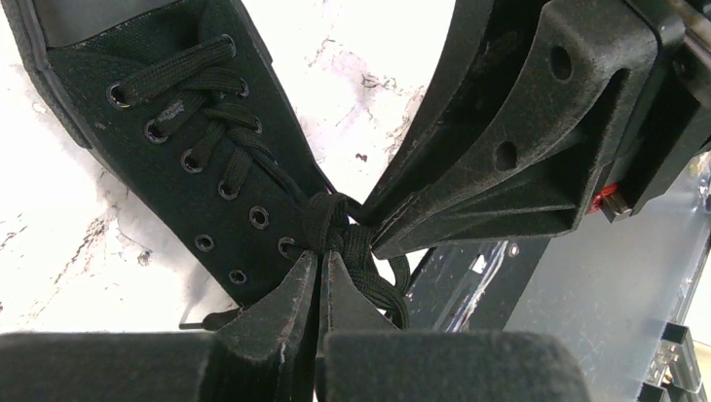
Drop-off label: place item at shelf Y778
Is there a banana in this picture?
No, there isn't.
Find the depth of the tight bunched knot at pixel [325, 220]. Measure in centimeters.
15.4 centimeters
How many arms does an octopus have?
An octopus has eight arms.
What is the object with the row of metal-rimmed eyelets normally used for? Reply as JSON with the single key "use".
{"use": "wearing on the foot"}
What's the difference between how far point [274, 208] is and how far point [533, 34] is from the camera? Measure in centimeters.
3.9 centimeters
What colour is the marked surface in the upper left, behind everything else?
It is mostly white, with darker specks and marks.
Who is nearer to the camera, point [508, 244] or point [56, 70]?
Point [56, 70]
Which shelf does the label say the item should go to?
The item should go to shelf Y778.
